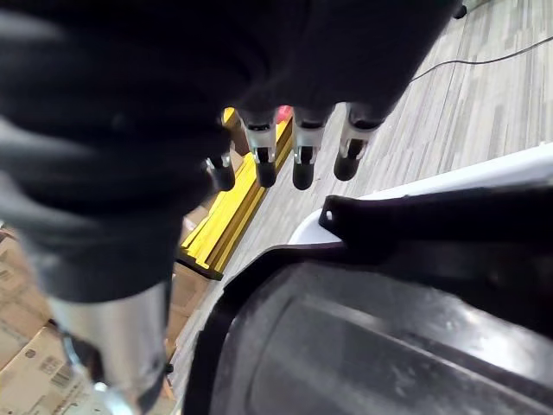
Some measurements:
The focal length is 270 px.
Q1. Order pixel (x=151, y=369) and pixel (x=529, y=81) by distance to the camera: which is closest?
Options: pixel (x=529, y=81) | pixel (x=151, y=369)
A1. pixel (x=151, y=369)

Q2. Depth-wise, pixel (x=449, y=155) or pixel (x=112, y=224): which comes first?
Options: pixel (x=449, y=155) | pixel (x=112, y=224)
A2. pixel (x=112, y=224)

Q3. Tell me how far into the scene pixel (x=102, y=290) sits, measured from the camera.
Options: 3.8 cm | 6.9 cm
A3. 6.9 cm

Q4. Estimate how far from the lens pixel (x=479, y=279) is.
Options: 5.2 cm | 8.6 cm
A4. 8.6 cm

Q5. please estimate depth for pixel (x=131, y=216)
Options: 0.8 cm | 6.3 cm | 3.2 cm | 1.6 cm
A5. 6.3 cm

